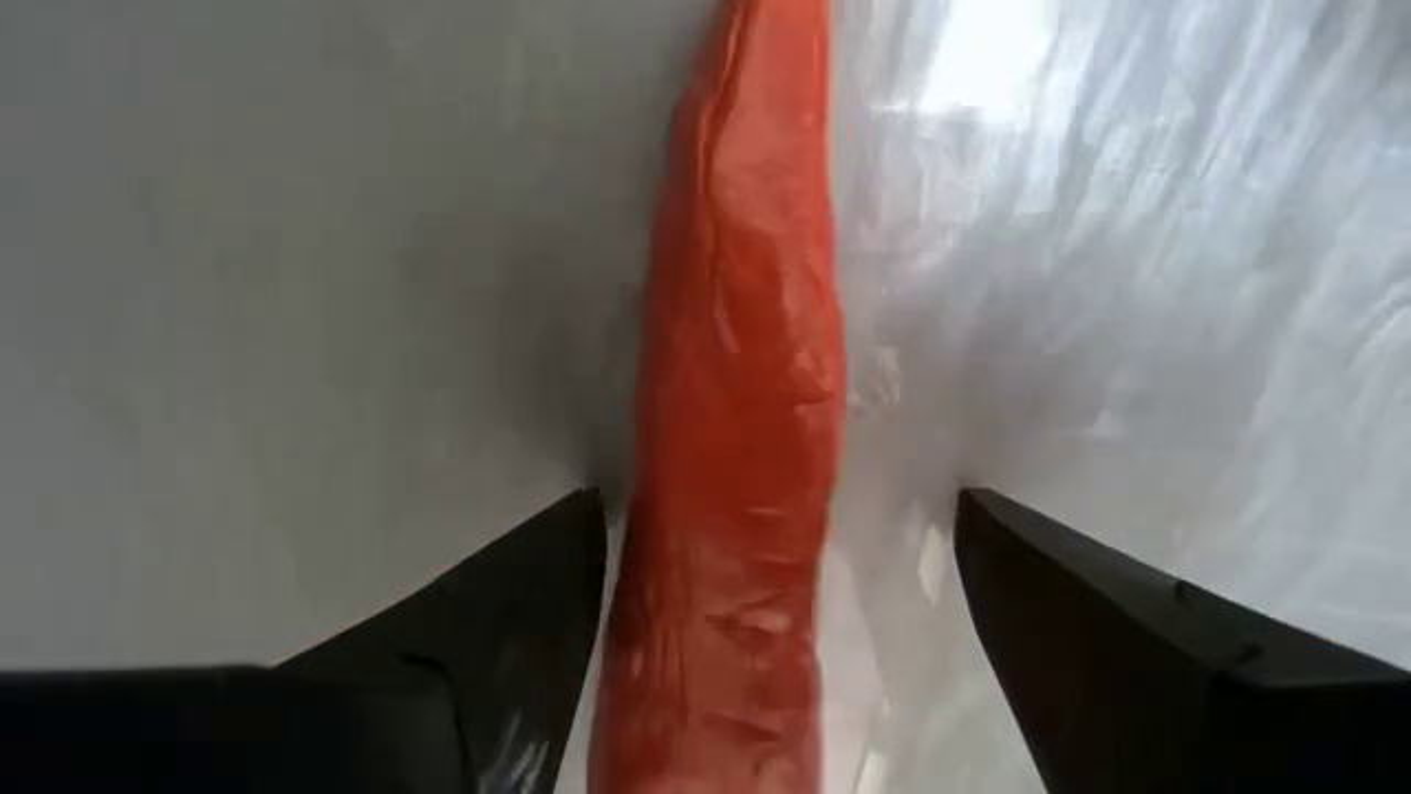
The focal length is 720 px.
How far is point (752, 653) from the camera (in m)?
0.098
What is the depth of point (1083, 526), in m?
0.114
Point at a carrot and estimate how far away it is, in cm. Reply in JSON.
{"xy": [739, 420], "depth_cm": 9.2}
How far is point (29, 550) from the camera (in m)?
0.123
